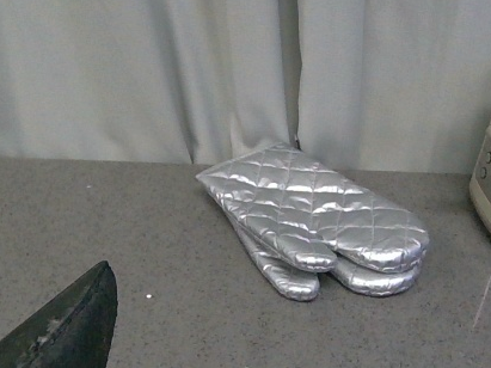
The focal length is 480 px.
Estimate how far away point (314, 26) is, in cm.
55.5
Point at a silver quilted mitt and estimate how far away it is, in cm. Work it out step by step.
Position in the image: (295, 213)
Edges: (201, 173), (408, 287)
Size in pixels = √((408 − 201)² + (287 − 173)²) = 236 px
True size ≈ 27.3 cm
Distance from the camera = focal length × true size / size in pixels = 480 × 27.3 / 236 = 55.5 cm
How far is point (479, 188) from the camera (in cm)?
56.7
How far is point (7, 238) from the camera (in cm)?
53.8
